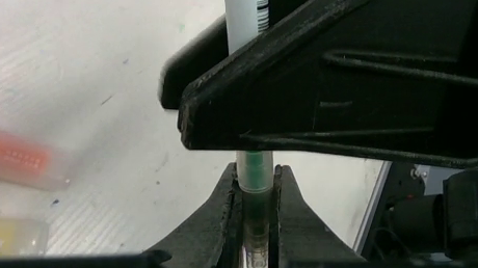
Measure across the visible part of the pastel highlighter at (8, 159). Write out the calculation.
Actual size ≈ 2.3 cm
Endpoints: (4, 179), (13, 136)
Apparent size = √((13 − 4)² + (179 − 136)²) = 44 px
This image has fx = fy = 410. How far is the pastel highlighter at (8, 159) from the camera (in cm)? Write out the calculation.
Depth = focal length × actual size ÷ apparent size = 410 × 2.3 ÷ 44 = 21.4 cm
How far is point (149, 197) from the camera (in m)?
0.275
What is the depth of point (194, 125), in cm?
8.7
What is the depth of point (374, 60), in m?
0.090
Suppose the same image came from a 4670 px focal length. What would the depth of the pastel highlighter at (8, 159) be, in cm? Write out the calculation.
Depth = focal length × actual size ÷ apparent size = 4670 × 2.3 ÷ 44 = 244.1 cm
